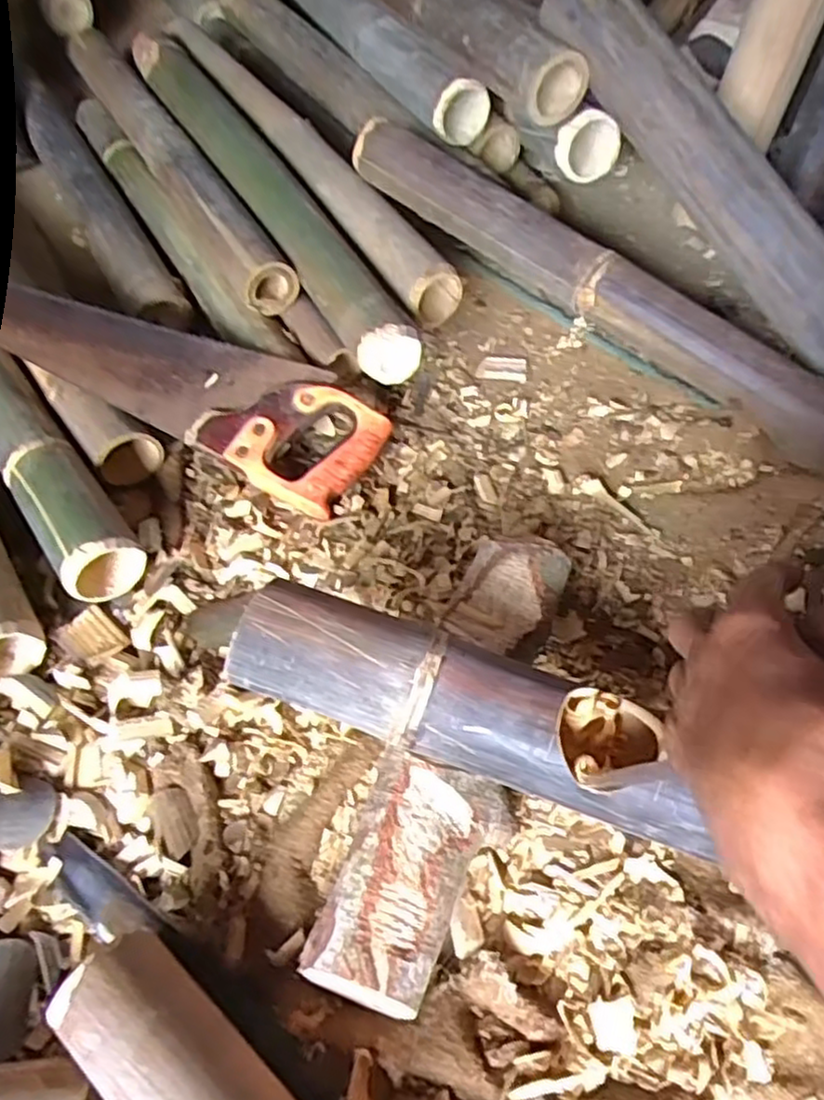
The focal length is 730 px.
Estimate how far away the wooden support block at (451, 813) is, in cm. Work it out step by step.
Edge pixels: (543, 543), (356, 1004)
Real size ≈ 34.0 cm
Apparent size = √((543 - 356)² + (1004 - 543)²) = 497 px
Distance from the camera = focal length · real size / apparent size = 730 · 34.0 / 497 = 49.9 cm
